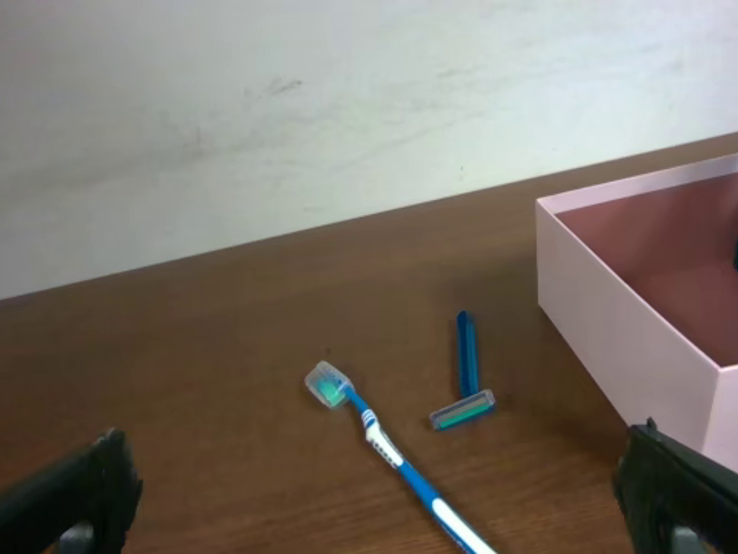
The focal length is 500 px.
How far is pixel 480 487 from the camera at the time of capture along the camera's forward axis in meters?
0.274

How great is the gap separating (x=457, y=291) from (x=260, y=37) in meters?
0.337

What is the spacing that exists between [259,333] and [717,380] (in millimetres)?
352

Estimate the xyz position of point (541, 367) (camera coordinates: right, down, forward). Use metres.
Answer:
(0.120, 0.062, 0.343)

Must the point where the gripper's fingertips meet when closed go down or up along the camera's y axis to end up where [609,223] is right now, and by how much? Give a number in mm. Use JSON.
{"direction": "up", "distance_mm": 73}

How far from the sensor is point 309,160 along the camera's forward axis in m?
0.593

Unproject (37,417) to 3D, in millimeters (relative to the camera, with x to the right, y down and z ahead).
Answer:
(-272, 116, 413)

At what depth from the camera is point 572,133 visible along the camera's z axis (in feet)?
1.978

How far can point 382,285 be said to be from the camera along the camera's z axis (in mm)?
481

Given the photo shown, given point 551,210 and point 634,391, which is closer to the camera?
point 634,391

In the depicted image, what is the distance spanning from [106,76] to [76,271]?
0.813 ft

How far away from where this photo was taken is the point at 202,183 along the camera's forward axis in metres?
0.595

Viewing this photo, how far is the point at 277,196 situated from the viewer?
610 mm

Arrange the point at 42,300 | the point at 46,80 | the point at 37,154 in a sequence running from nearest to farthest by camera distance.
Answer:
the point at 46,80 → the point at 37,154 → the point at 42,300

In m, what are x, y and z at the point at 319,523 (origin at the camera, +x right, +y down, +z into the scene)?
(-0.028, 0.136, 0.275)

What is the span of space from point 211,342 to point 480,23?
43.2 centimetres

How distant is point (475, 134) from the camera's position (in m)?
0.594

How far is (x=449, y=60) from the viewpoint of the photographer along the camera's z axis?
1.809ft

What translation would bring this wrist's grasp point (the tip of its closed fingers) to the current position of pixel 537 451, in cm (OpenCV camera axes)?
(9.6, 6.7, 19.0)

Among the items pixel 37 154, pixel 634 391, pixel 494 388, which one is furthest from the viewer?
pixel 37 154

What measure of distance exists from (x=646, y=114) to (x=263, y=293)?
503 mm

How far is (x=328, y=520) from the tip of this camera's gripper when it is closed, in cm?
20.9

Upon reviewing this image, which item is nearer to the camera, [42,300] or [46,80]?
[46,80]

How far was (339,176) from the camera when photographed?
0.605 m

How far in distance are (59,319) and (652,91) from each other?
734mm

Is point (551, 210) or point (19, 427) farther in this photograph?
point (19, 427)

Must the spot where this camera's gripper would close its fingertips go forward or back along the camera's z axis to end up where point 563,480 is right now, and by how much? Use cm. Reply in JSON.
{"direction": "forward", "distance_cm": 17.1}
